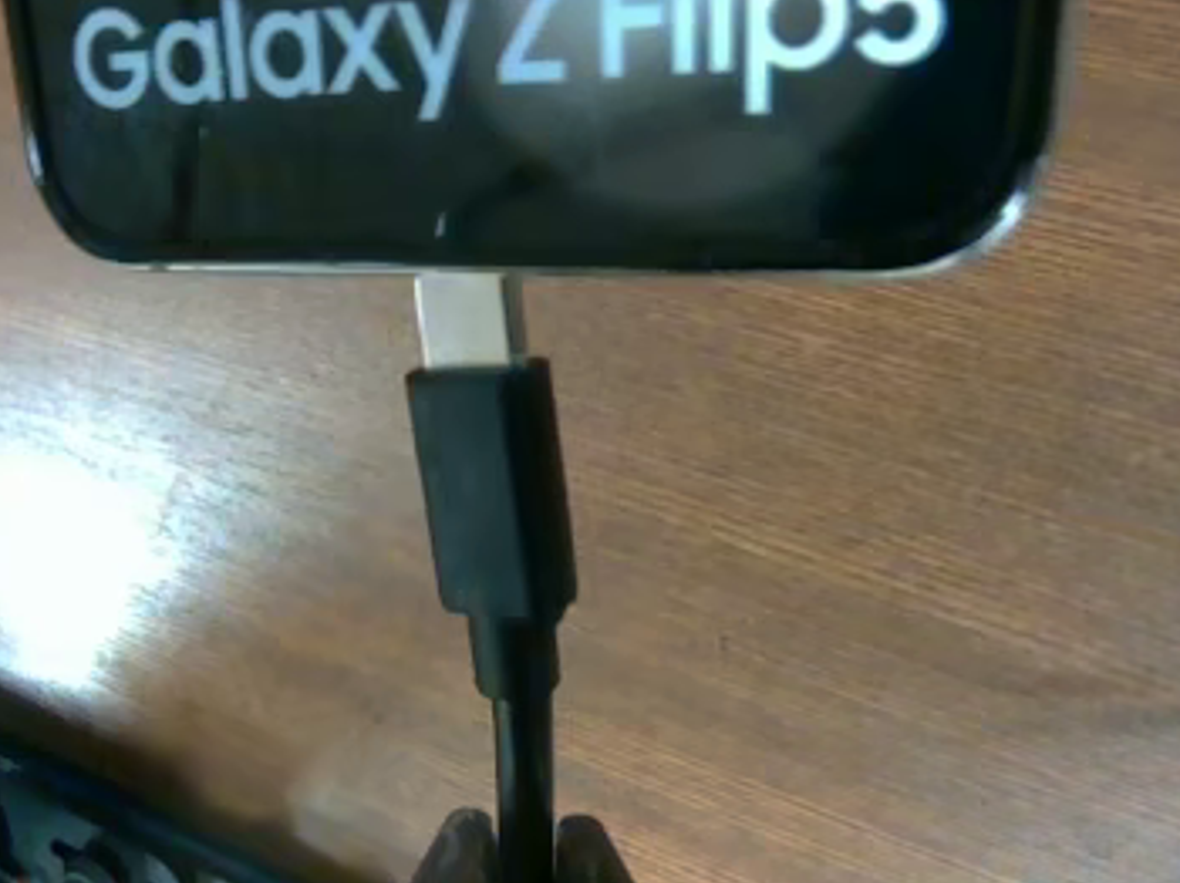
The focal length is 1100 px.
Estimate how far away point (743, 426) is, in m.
0.292
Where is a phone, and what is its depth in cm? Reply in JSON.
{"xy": [389, 65], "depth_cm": 6.9}
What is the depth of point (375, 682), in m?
0.343
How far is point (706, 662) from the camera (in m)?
0.302
